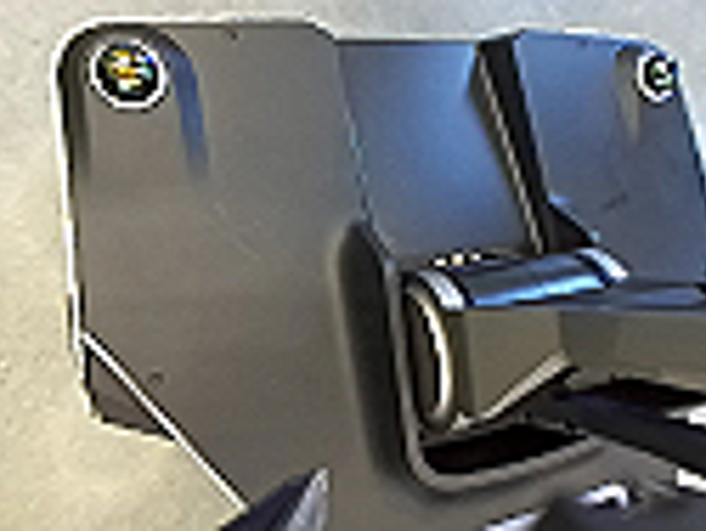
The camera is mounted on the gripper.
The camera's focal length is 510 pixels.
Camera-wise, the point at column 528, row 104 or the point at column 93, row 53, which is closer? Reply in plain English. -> In the comparison between the point at column 528, row 104 and the point at column 93, row 53, the closer to the camera is the point at column 93, row 53.
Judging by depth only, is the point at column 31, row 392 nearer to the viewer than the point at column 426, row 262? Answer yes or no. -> No
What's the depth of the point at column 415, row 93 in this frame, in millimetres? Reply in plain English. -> The distance from the camera to the point at column 415, row 93 is 526 mm.
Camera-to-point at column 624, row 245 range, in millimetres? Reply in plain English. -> In this image, the depth of the point at column 624, row 245 is roughly 514 mm.
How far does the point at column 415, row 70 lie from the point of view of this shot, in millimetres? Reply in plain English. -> Looking through the camera, the point at column 415, row 70 is about 535 mm away.
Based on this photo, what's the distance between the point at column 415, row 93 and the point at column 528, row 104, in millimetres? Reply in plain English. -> distance from the point at column 415, row 93 to the point at column 528, row 104 is roughly 117 mm
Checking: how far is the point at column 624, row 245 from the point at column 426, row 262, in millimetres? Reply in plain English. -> Straight-line distance, the point at column 624, row 245 to the point at column 426, row 262: 219 mm.
